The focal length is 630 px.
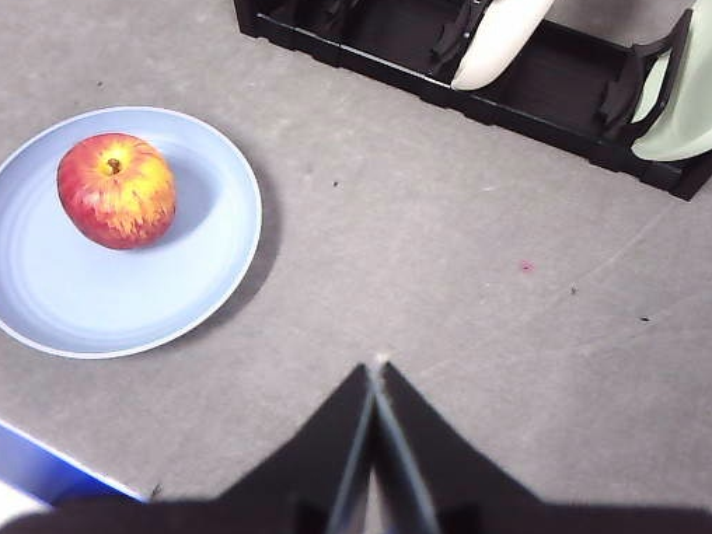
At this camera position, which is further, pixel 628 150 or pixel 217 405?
pixel 628 150

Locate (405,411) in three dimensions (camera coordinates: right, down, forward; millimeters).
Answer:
(8, 24, 106)

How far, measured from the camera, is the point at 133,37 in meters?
0.552

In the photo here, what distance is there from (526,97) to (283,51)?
0.213m

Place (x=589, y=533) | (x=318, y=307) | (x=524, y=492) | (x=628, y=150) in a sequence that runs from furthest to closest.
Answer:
1. (x=628, y=150)
2. (x=318, y=307)
3. (x=524, y=492)
4. (x=589, y=533)

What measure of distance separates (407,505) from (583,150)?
1.535ft

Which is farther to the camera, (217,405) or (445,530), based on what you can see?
(217,405)

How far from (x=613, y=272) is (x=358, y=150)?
219 millimetres

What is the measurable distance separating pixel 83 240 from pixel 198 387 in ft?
0.471

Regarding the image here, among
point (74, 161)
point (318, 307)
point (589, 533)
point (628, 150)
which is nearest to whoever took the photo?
point (589, 533)

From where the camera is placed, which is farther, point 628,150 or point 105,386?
point 628,150

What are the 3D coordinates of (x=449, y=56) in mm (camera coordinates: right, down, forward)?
(77, -174, 519)

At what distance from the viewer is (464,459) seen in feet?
0.296

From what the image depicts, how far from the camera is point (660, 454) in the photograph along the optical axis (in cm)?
41.5

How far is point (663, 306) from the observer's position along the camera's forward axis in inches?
18.09

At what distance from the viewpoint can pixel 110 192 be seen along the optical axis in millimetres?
409

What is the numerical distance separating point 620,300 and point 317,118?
27.7cm

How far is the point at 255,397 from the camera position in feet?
1.401

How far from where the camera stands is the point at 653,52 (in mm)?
516

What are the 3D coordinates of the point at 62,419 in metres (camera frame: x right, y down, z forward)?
(-0.189, 0.099, 0.418)

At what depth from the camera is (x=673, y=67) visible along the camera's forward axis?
0.471 meters

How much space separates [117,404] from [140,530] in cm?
39.9

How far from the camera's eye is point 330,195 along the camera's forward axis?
493mm
